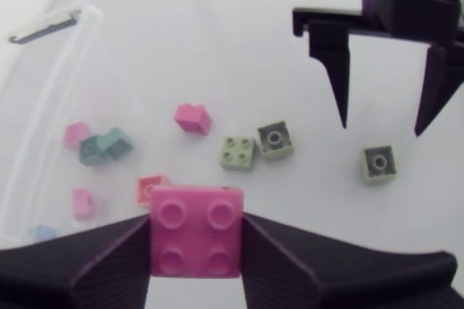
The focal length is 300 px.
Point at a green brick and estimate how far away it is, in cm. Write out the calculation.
Pixel: (238, 145)
Edges: (236, 168), (238, 137)
Size in the image = √((238 − 236)² + (168 − 137)²) = 31 px
Physical size ≈ 3.3 cm
Distance = focal length × physical size ÷ size in the image = 300 × 3.3 ÷ 31 = 31.9 cm
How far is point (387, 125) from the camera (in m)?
0.27
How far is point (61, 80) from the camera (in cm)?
20.6
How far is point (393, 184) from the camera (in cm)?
24.4
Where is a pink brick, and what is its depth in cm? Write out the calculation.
Pixel: (195, 121)
Edges: (175, 116), (210, 120)
Size in the image = √((210 − 175)² + (120 − 116)²) = 35 px
Physical size ≈ 3.9 cm
Distance = focal length × physical size ÷ size in the image = 300 × 3.9 ÷ 35 = 33.4 cm
